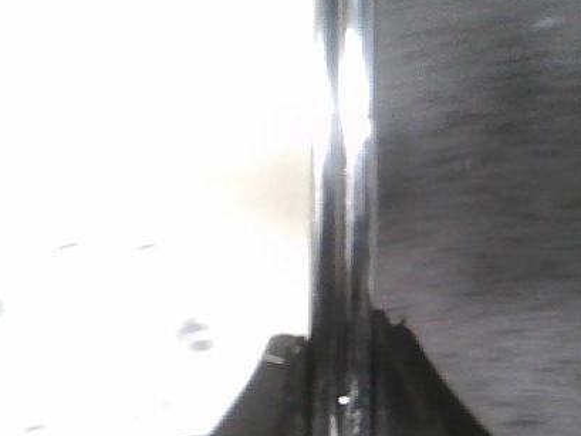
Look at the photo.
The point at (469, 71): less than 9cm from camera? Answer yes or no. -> no
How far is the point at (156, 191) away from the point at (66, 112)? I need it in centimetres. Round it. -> approx 3cm
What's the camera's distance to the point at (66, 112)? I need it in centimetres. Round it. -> 20cm, roughly.
